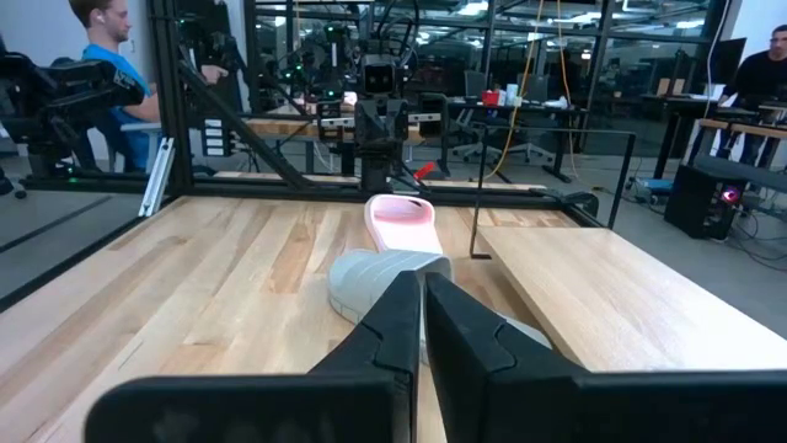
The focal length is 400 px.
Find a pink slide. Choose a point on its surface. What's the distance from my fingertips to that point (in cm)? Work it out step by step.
Where the fingertips would meet: at (430, 288), depth ≈ 10.9 cm
Pink slide: at (400, 214), depth ≈ 62.3 cm
Forward = object depth − fingertip depth = 62.3 − 10.9 = 51.4 cm
Right of the fingertips ≈ 0.4 cm
Down from the fingertips ≈ -2.7 cm
Distance = √(forward² + right² + down²) = √(51.4² + 0.4² + (-2.7)²) = 51.5 cm
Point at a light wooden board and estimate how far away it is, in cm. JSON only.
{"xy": [630, 319], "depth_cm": 35.3}
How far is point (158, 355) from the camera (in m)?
0.343
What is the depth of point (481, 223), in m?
0.688
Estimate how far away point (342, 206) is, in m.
0.737
